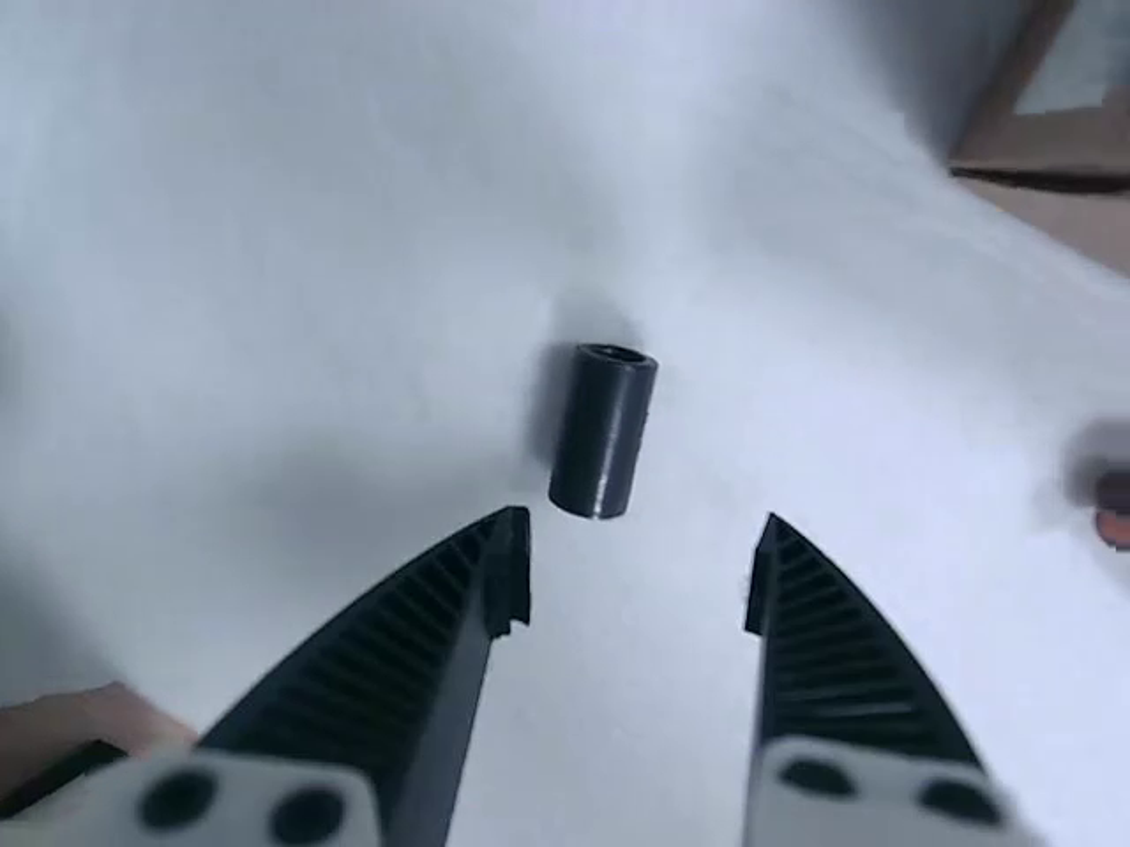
<question>Along whichever side is longest, how long is the short black cylindrical sleeve?</question>
<answer>1.4 inches</answer>
<question>How much jaw opening does the short black cylindrical sleeve require?</question>
<answer>0.7 inches</answer>
<question>Distance of the short black cylindrical sleeve from the lens?</question>
<answer>6.2 inches</answer>
